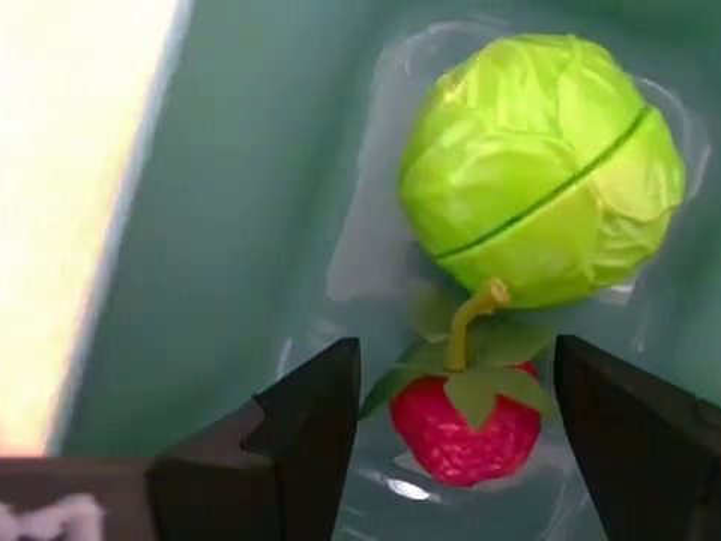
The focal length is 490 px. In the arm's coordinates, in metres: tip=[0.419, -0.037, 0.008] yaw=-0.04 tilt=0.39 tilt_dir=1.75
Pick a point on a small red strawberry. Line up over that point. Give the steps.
Small red strawberry: at (469, 403)
Where the gripper would land: (455, 354)
Gap right in the picture ≈ 0.002 m
Gap up in the picture ≈ -0.006 m
Picture right, in the arm's axes = (cos(yaw), sin(yaw)) = (cos(-0.04), sin(-0.04)) = (0.999, -0.040)
Picture up, in the arm's axes = (-sin(yaw), cos(yaw)) = (0.040, 0.999)
Move = gap right · picture right + gap up · picture up = 0.002 · (0.999, -0.040) + (-0.006) · (0.040, 0.999) = (0.002, -0.006) m
New position = tip + move = (0.419, -0.037) + (0.002, -0.006) = (0.421, -0.043) m
Length of the move = √(0.002² + (-0.006)²) = 0.006 m
Already lined up (within 0.02 m)? 0.006 < 0.02, so yes
